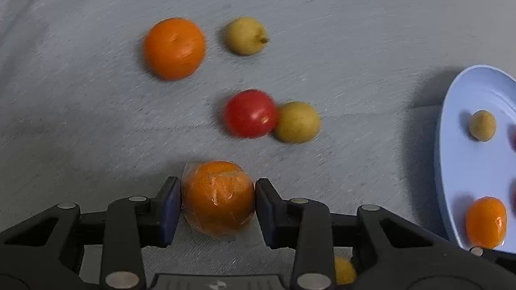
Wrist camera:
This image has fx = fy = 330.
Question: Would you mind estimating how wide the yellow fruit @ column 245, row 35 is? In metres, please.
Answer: That'd be about 0.030 metres.

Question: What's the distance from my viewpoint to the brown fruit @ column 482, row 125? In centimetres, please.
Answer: I'd say 20.5 centimetres.

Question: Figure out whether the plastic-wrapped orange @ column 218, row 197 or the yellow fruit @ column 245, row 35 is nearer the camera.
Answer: The plastic-wrapped orange is nearer the lens.

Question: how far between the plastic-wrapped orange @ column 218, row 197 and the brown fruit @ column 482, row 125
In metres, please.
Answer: That's roughly 0.232 metres.

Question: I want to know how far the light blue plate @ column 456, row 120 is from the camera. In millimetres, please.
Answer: I'd estimate 221 millimetres.

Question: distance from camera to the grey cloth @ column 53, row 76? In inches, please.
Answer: Roughly 7.9 inches from the viewpoint.

